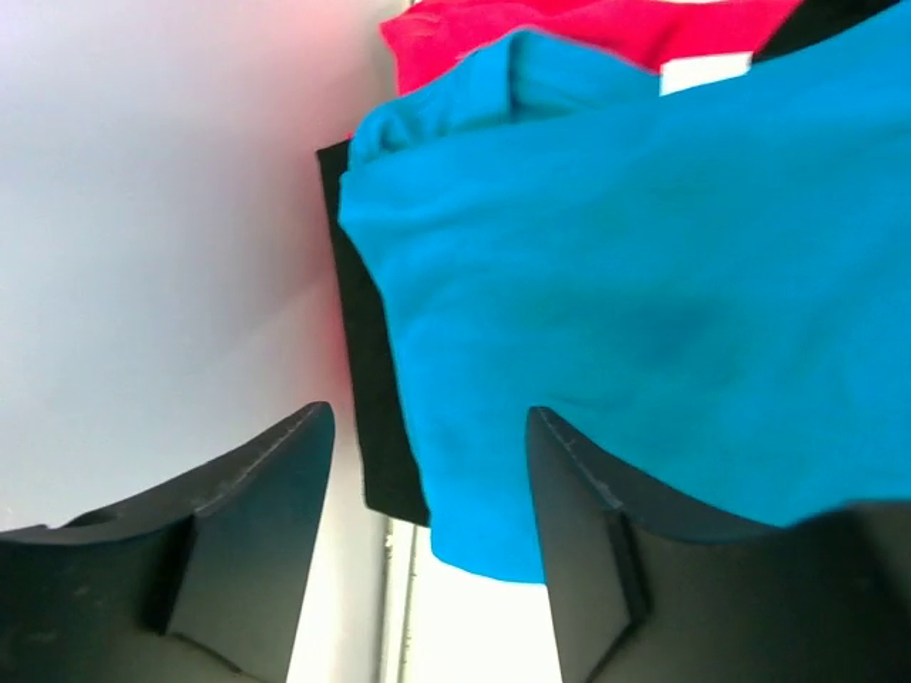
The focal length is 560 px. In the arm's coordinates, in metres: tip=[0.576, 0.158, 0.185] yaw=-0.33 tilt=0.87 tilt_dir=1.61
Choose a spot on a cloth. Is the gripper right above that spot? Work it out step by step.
Cloth: at (675, 271)
Spot straight below the gripper: (508, 380)
Offset right in the image ~ 0.058 m
Offset up in the image ~ 0.040 m
Image right, in the arm's axes = (cos(yaw), sin(yaw)) = (cos(-0.33), sin(-0.33)) = (0.946, -0.324)
Image up, in the arm's axes = (-sin(yaw), cos(yaw)) = (0.324, 0.946)
Move = offset right * image right + offset up * image up = 0.058 * (0.946, -0.324) + 0.040 * (0.324, 0.946) = (0.068, 0.019) m
Goal = tip + move = (0.576, 0.158) + (0.068, 0.019) = (0.644, 0.177) m
Distance to move = sqrt(0.068**2 + 0.019**2) = 0.071 m
Lined up (within 0.02 m)? 0.071 >= 0.02, so no
